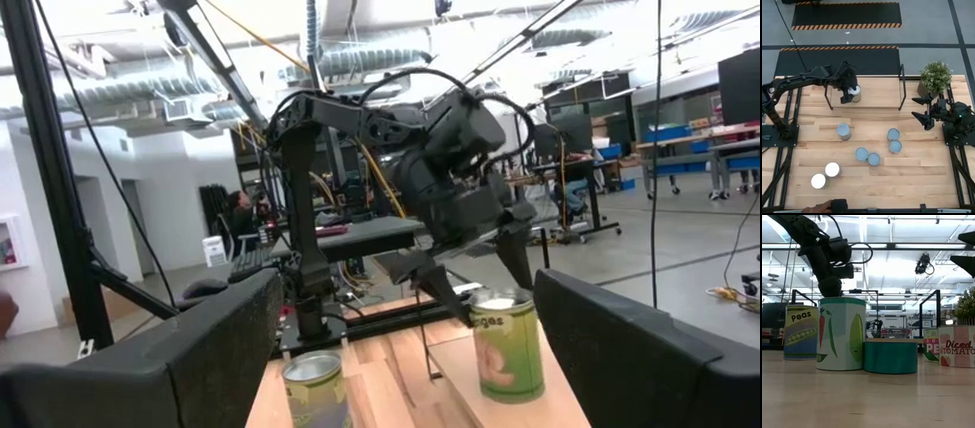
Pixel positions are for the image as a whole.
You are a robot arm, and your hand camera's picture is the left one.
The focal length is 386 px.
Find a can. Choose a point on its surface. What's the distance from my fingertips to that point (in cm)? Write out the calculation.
Where the fingertips would meet: at (414, 282), depth ≈ 10.9 cm
Can: at (506, 344), depth ≈ 38.6 cm
Ahead = object depth − fingertip depth = 38.6 − 10.9 = 27.7 cm
Right of the fingertips ≈ 12.0 cm
Down from the fingertips ≈ 11.2 cm
Straight-line distance = √(ahead² + right² + down²) = √(27.7² + 12.0² + 11.2²) = 32.2 cm
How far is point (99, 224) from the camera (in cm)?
470.6
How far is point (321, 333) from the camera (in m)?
0.725
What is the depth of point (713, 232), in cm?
370.1
